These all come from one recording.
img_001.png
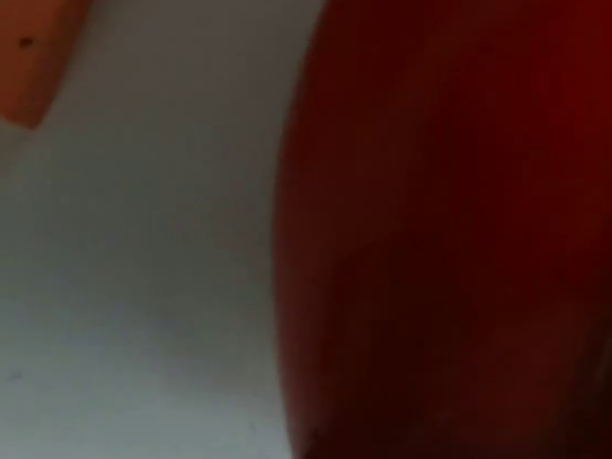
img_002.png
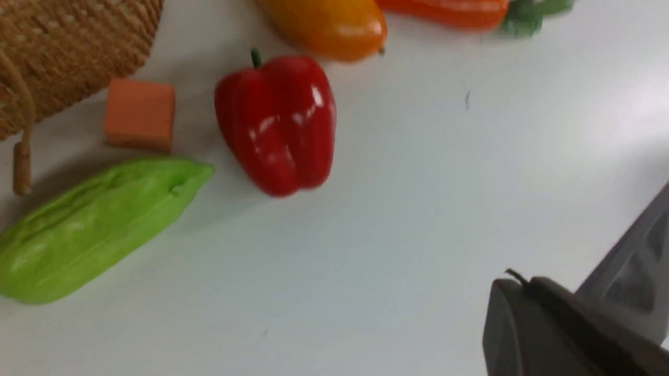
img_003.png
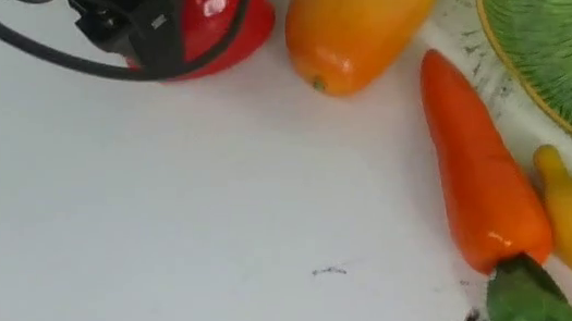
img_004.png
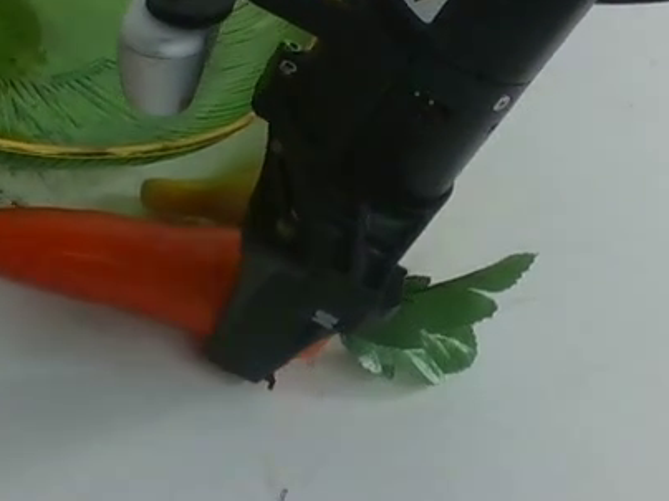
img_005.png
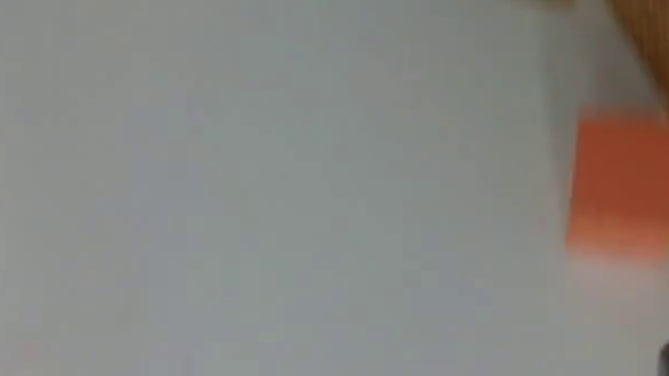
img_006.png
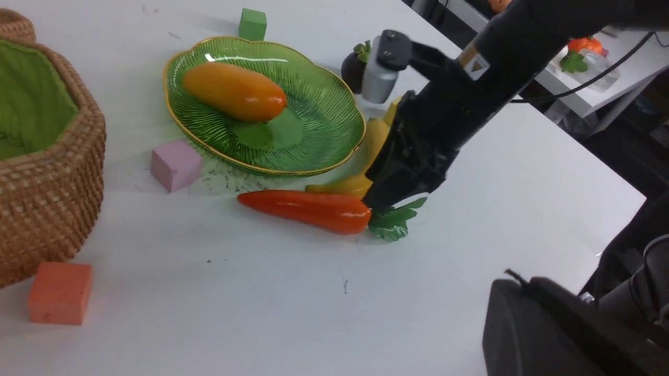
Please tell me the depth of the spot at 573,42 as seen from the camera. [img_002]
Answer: Around 429 mm
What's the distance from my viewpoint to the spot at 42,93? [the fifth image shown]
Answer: Around 421 mm
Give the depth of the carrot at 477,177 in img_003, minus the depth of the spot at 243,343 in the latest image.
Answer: 73 mm
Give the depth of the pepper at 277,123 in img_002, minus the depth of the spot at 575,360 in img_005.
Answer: -71 mm
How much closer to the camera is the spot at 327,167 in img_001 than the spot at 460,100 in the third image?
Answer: 414 mm
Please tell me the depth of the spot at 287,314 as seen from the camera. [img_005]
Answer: Around 374 mm
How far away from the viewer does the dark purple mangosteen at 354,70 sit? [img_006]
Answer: Around 693 mm
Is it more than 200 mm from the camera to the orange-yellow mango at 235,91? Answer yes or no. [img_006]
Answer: Yes
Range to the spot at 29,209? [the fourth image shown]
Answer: Around 504 mm
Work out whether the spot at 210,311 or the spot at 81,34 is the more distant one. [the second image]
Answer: The spot at 210,311
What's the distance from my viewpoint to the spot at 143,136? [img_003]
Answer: Around 552 mm
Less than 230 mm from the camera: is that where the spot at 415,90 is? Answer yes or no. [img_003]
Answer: No
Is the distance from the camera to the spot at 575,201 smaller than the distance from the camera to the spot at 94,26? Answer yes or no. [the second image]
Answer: No
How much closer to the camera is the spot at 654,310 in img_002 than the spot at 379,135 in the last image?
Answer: 231 mm
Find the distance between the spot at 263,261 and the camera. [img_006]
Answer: Around 479 mm
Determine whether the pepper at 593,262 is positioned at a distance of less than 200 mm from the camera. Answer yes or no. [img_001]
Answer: Yes
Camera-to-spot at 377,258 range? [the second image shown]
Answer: Around 335 mm
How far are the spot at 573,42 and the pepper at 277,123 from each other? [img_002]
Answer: Around 307 mm
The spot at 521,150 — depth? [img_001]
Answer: Around 97 mm
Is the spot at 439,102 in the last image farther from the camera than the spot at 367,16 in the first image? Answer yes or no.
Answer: Yes
